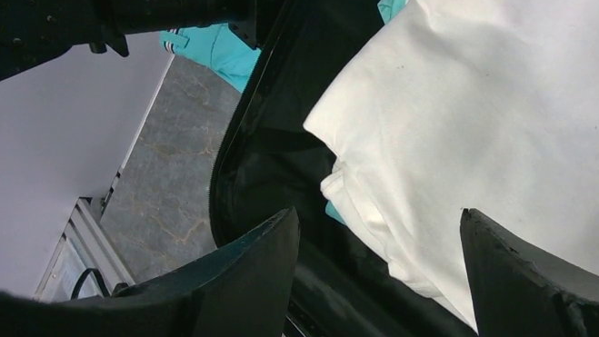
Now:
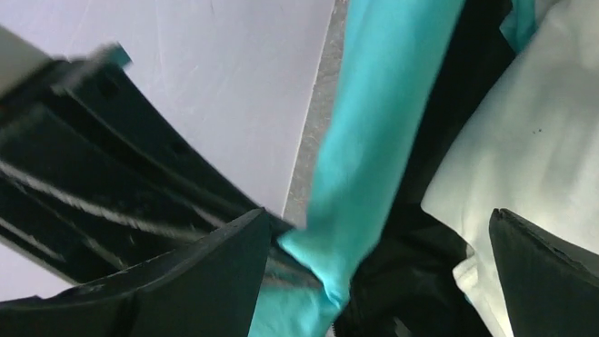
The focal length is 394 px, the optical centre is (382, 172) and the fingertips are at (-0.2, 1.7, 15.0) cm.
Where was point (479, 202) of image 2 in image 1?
[353, 119]
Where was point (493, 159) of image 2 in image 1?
[368, 85]
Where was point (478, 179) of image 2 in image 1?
[355, 101]
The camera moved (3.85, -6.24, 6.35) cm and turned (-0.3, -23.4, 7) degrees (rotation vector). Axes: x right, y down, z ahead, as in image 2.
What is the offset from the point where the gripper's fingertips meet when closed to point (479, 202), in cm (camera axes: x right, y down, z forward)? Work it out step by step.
Match in image 1: (353, 119)
Lens distortion: small
Corrected for the turn = (353, 119) rotated by (0.3, 23.4, -7) degrees = (512, 108)
Shift in y = 108 − 202 = -94 px
Pixels from centre = 108 − 172 = -64 px
Depth = (focal length × move down − pixels from centre × move ahead) / shift = (394 × (-6.24) − (-64) × 6.35) / (-94) = (-2458.56 − (-406.4)) / (-94) = -2052.16 / (-94) = 21.8 cm
Right of the camera = (x − centre x) × depth / focal length = (479 − 382) × 21.8 / 394 = 5.4 cm
Down from the camera = (y − centre y) × depth / focal length = (202 − 172) × 21.8 / 394 = 1.7 cm
From the fingertips = (right, down, depth) − fingertips = (5.4, 1.7, 21.8) − (-0.2, 1.7, 15.0) = (5.6, 0.0, 6.8) cm
Between the fingers? no
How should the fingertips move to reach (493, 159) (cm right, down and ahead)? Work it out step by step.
Match in image 1: (368, 85)
Lens distortion: small
Corrected for the turn = (368, 85) rotated by (0.3, 23.4, -7) degrees = (524, 69)
Shift in y = 69 − 159 = -90 px
Pixels from centre = 69 − 172 = -103 px
Depth = (focal length × move down − pixels from centre × move ahead) / shift = (394 × (-6.24) − (-103) × 6.35) / (-90) = (-2458.56 − (-654.05)) / (-90) = -1804.51 / (-90) = 20.1 cm
Right of the camera = (x − centre x) × depth / focal length = (493 − 382) × 20.1 / 394 = 5.7 cm
Down from the camera = (y − centre y) × depth / focal length = (159 − 172) × 20.1 / 394 = -0.7 cm
From the fingertips = (right, down, depth) − fingertips = (5.7, -0.7, 20.1) − (-0.2, 1.7, 15.0) = (5.9, -2.4, 5.1) cm
Between the fingers? no
